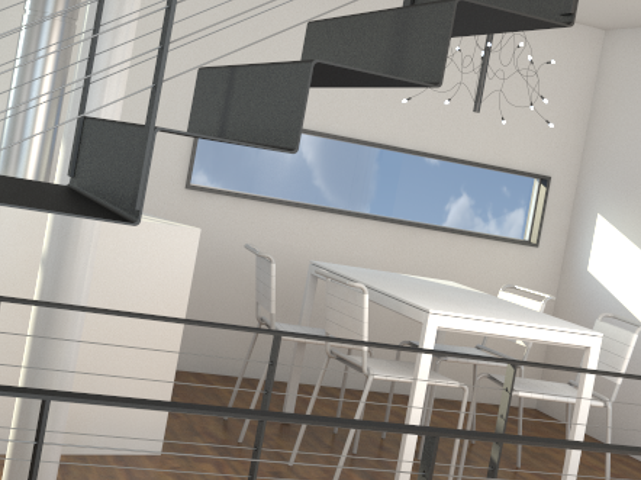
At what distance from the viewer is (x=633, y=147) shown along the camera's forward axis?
6710 mm

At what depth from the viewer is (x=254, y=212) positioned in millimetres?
6674

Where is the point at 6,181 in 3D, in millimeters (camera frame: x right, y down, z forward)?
(-650, -122, 2770)

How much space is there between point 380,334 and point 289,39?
1642mm

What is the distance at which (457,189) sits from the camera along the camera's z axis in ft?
23.3

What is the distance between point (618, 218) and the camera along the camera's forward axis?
674 centimetres

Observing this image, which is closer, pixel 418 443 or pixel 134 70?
pixel 418 443

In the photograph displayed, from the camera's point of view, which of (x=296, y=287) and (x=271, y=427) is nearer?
(x=271, y=427)

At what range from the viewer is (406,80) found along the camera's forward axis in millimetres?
2313

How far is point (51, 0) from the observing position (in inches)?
214

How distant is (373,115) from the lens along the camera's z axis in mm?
6810

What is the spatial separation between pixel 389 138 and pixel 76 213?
4.76 m

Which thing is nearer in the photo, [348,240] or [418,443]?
[418,443]

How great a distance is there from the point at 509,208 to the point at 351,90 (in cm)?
118

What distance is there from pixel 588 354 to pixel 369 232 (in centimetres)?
239

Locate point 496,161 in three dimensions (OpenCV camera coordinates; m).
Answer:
(0.97, -0.43, 7.06)

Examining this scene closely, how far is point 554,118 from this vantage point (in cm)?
714

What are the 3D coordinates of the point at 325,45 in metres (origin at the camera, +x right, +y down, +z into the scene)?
(0.01, -0.46, 3.02)

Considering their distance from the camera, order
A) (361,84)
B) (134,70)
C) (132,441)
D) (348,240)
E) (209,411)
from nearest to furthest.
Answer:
(209,411)
(361,84)
(132,441)
(134,70)
(348,240)

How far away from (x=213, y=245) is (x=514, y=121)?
5.91ft

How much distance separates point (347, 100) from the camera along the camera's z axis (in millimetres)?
6760

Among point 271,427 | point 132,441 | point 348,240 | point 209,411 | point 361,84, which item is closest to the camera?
point 209,411

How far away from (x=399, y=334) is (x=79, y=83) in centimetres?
357
